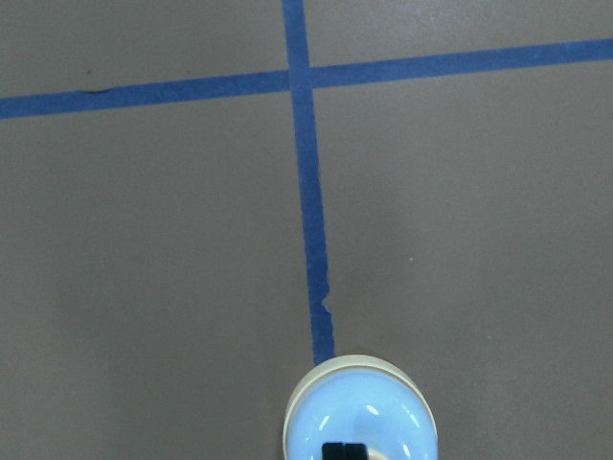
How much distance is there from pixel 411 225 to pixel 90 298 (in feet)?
0.491

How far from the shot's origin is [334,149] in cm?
20.2

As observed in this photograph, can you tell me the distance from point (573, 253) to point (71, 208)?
0.229m

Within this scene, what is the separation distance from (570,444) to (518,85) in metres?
0.162

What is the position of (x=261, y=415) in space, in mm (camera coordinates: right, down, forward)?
(-20, 84, 197)

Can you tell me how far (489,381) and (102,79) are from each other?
224mm

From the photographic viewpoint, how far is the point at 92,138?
205 mm

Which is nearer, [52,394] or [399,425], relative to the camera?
[399,425]

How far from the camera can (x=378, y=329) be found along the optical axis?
198mm

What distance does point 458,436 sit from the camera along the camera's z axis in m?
0.195

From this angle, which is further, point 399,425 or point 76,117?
point 76,117

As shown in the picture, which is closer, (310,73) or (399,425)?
(399,425)

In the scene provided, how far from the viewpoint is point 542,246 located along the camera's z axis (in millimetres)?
198

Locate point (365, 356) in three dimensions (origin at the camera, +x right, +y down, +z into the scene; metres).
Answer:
(0.026, 0.056, 0.193)

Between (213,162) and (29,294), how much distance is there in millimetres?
104

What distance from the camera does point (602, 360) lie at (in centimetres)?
19.5

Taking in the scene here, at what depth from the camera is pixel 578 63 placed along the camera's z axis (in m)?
0.201

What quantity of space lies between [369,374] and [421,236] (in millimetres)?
65

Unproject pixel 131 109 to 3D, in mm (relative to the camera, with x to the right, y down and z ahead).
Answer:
(-81, -55, 205)

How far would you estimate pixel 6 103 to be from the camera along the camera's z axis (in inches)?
8.12

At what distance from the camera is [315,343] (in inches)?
7.80
